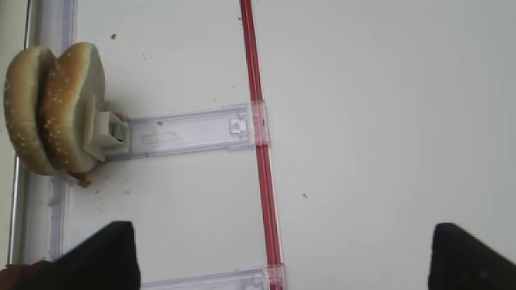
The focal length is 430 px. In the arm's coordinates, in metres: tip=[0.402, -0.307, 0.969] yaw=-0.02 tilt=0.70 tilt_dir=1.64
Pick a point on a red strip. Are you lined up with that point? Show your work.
Red strip: at (263, 156)
Where the gripper would land if it went straight down: (302, 269)
Gap right in the image ≈ -0.032 m
Gap up in the image ≈ 0.088 m
Image right, in the arm's axes = (cos(yaw), sin(yaw)) = (cos(-0.02), sin(-0.02)) = (1.000, -0.020)
Image up, in the arm's axes = (-sin(yaw), cos(yaw)) = (0.020, 1.000)
Move = gap right * image right + gap up * image up = -0.032 * (1.000, -0.020) + 0.088 * (0.020, 1.000) = (-0.030, 0.089) m
New position = tip + move = (0.402, -0.307) + (-0.030, 0.089) = (0.372, -0.218) m
Length of the move = sqrt((-0.030)^2 + 0.089^2) = 0.094 m
Lined up (within 0.02 m)? 0.094 >= 0.02, so no
